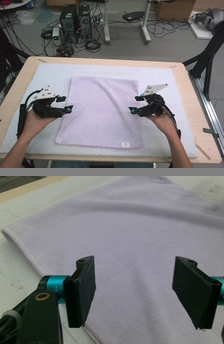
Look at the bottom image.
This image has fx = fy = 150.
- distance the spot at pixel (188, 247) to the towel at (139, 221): 10.0 cm
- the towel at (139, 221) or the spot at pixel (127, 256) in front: the spot at pixel (127, 256)
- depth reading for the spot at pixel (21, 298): 19.1 cm
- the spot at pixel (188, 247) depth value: 24.7 cm
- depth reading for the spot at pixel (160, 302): 18.8 cm
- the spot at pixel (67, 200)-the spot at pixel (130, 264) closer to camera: the spot at pixel (130, 264)
